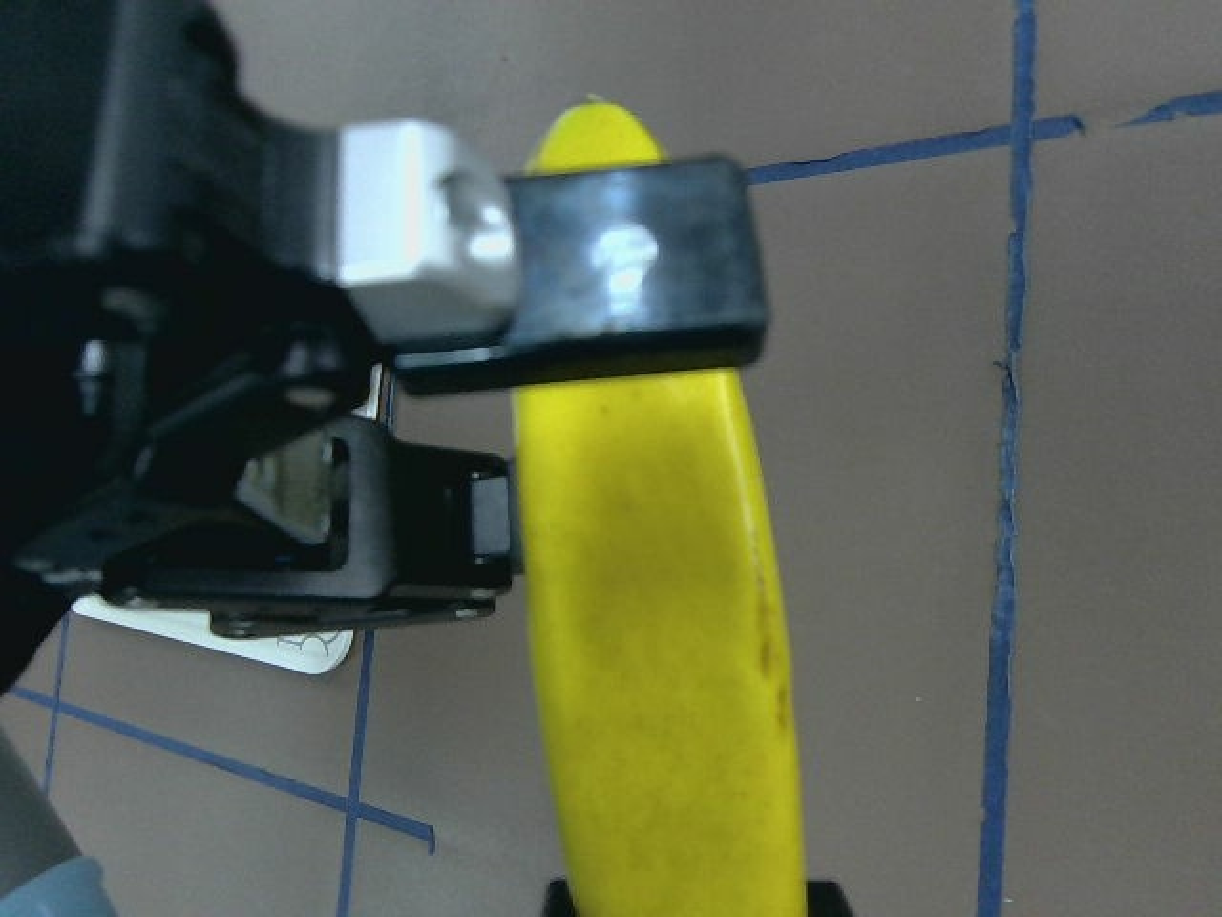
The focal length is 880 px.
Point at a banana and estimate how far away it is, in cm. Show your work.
Position in the image: (659, 640)
Edges: (532, 663), (787, 640)
Span in the image = √((787 - 532)² + (663 - 640)²) = 256 px
Physical span ≈ 3.8 cm
Depth = focal length · physical span / span in the image = 880 · 3.8 / 256 = 13.1 cm
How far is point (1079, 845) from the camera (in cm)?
36.8
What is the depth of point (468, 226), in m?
0.091
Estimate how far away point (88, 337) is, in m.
0.086
